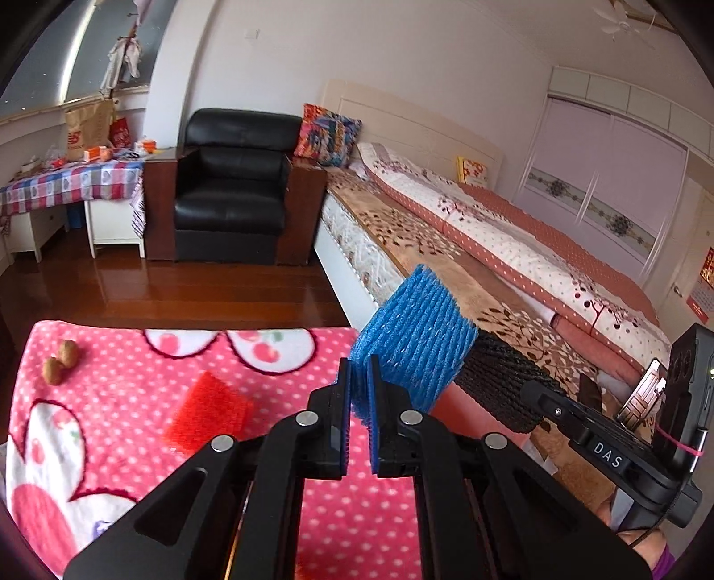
Q1. From the camera's point of view, which is nearer: pixel (298, 458) or pixel (303, 241)?
A1. pixel (298, 458)

Q2. From the camera's point of view, which is nearer: pixel (354, 57) or pixel (187, 316)?
A2. pixel (187, 316)

Q3. From the camera's point of view, which is nearer: pixel (330, 431) or pixel (193, 121)?
A3. pixel (330, 431)

Q4. From the camera, how far is pixel (239, 250)?
A4. about 1.28 meters

Q5. How distant is pixel (193, 121) from pixel (187, 316)?
A5. about 1.22 meters

Q6. I need the actual distance from pixel (239, 250) to pixel (298, 458), not the on-screen one.
A6. about 1.37 meters

